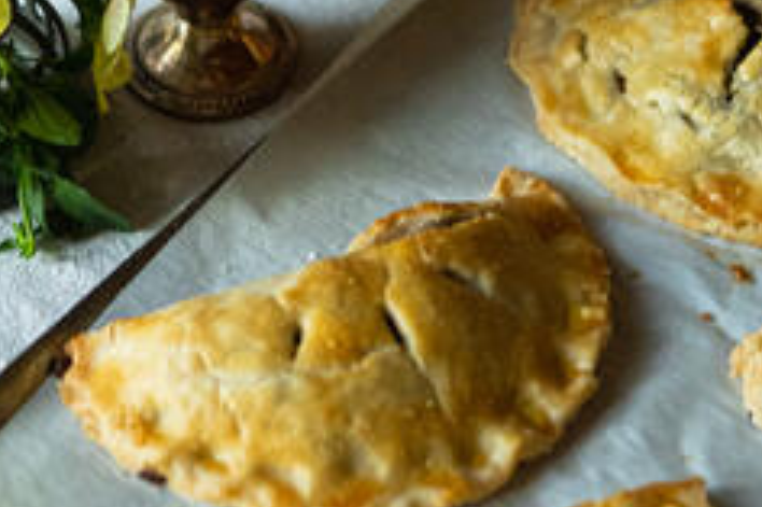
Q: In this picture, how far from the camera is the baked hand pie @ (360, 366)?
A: 62.8 centimeters from the camera.
